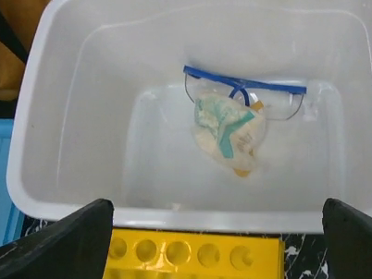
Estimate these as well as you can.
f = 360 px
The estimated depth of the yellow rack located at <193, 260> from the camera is 34.3 centimeters.
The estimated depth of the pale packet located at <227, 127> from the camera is 41.3 centimeters.
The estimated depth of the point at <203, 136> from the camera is 44.4 centimeters.
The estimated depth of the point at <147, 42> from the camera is 43.1 centimeters.
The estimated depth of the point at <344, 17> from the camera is 34.5 centimeters.
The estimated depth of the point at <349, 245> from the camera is 11.2 centimeters.
